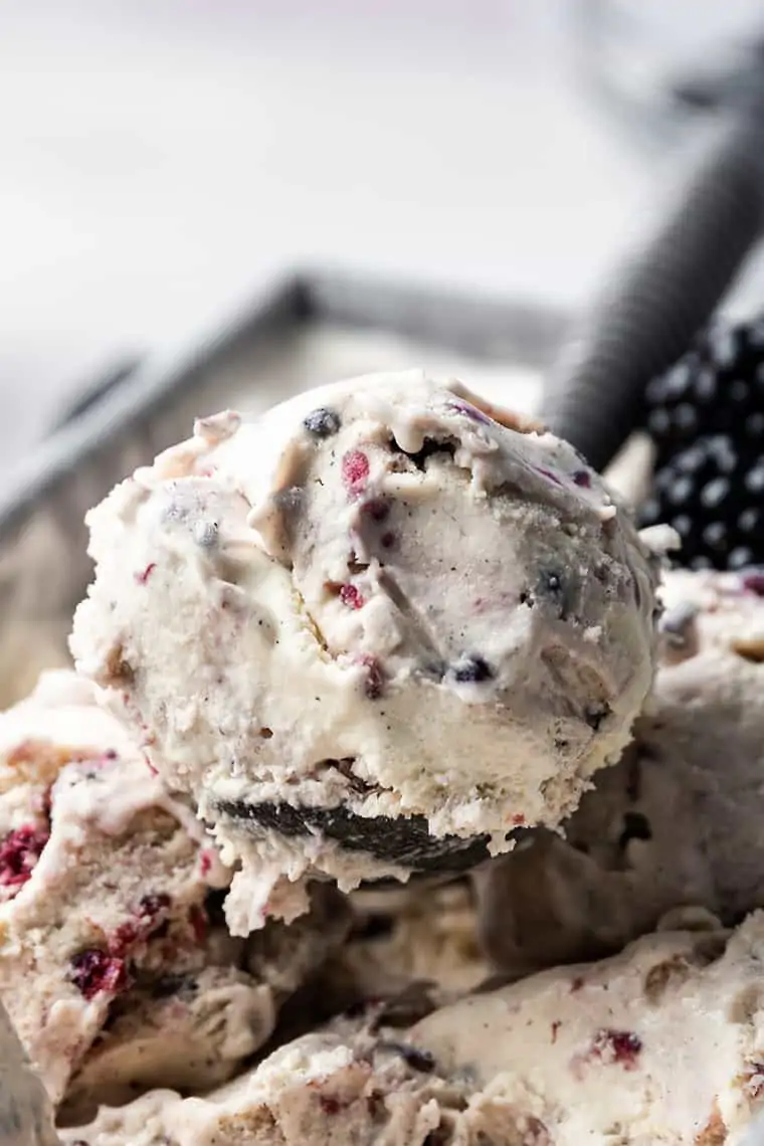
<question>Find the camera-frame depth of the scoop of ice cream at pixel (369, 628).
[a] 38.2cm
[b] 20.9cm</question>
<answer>b</answer>
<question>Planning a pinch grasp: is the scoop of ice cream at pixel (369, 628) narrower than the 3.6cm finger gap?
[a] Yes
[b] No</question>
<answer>b</answer>
